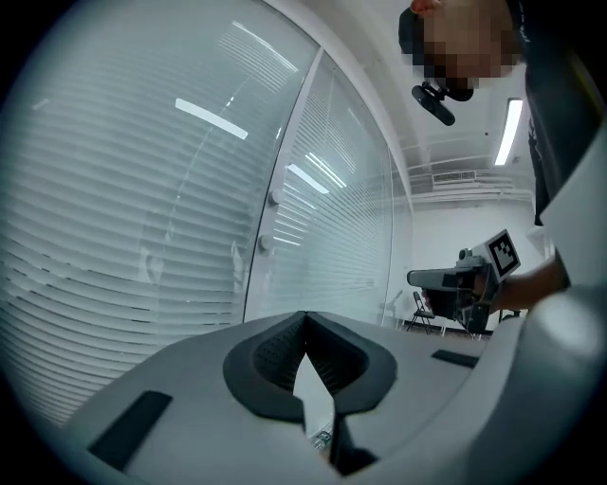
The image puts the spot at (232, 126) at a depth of 9.1 inches.
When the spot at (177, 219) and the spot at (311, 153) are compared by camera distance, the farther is the spot at (311, 153).
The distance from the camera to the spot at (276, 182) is 12.2 inches.
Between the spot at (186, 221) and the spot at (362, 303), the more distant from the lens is the spot at (362, 303).
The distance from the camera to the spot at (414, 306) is 92.9 inches.
